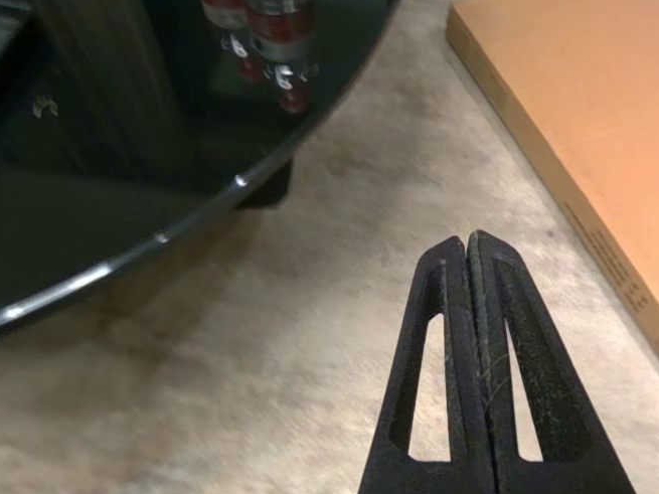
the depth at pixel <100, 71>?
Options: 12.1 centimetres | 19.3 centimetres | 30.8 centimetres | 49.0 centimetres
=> 49.0 centimetres
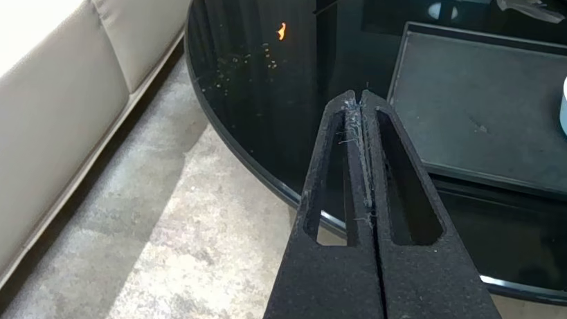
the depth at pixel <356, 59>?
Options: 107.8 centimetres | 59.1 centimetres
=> 59.1 centimetres
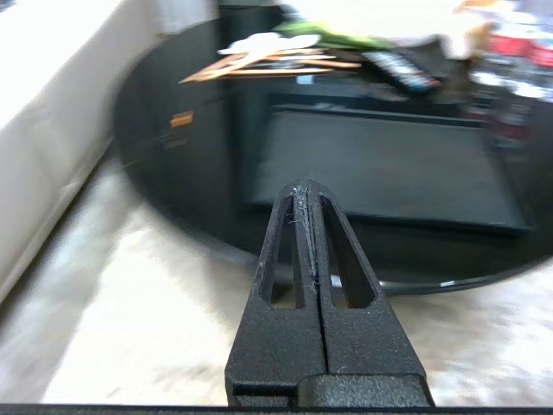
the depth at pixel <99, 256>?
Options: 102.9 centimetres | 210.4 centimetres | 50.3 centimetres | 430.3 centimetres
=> 102.9 centimetres
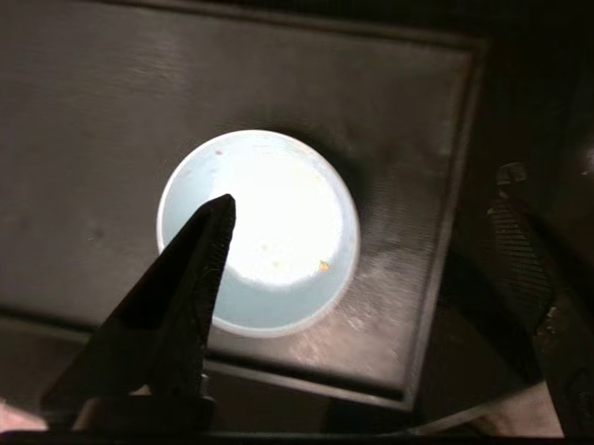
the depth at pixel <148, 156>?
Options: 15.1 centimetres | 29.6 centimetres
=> 29.6 centimetres
